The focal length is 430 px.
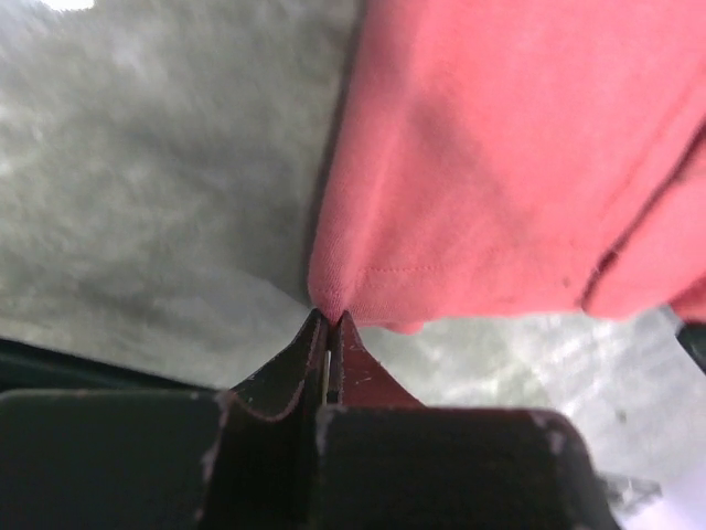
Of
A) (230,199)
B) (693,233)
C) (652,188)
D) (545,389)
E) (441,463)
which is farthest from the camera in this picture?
(545,389)

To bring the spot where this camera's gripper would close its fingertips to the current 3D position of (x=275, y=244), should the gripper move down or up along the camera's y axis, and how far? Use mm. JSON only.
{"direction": "up", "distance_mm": 25}

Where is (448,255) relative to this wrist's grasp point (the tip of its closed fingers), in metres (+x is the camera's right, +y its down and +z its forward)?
(0.040, -0.022, 0.002)

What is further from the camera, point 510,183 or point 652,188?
point 652,188

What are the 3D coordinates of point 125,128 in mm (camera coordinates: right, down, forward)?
(-52, -32, 97)

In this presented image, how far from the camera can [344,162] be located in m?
0.118

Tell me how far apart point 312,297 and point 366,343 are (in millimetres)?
44

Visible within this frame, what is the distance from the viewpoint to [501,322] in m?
0.203

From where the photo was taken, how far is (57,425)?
0.106 feet

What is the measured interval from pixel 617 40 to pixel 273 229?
0.111m

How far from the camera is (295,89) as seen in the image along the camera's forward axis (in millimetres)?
105

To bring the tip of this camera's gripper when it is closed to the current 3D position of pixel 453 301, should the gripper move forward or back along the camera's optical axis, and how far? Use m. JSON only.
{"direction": "forward", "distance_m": 0.020}

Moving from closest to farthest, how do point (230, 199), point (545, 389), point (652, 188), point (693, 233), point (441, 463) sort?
1. point (441, 463)
2. point (230, 199)
3. point (652, 188)
4. point (693, 233)
5. point (545, 389)

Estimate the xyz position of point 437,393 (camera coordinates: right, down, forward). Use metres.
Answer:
(0.045, 0.066, 0.227)

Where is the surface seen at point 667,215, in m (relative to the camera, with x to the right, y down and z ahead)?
(0.128, -0.021, 0.173)

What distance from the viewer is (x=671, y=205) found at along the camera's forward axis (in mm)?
170

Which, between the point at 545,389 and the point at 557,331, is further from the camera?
the point at 545,389

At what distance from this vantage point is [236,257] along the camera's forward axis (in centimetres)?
13.0

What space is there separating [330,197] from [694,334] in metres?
0.216

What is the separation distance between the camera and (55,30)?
0.271ft

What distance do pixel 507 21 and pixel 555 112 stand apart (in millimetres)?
34

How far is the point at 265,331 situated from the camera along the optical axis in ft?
0.507

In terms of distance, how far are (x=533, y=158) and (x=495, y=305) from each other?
6.8cm

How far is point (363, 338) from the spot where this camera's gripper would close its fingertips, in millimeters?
30

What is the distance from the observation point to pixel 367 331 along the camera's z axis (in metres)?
0.173

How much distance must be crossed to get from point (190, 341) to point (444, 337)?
0.108 meters

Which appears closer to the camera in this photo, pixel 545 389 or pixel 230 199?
pixel 230 199
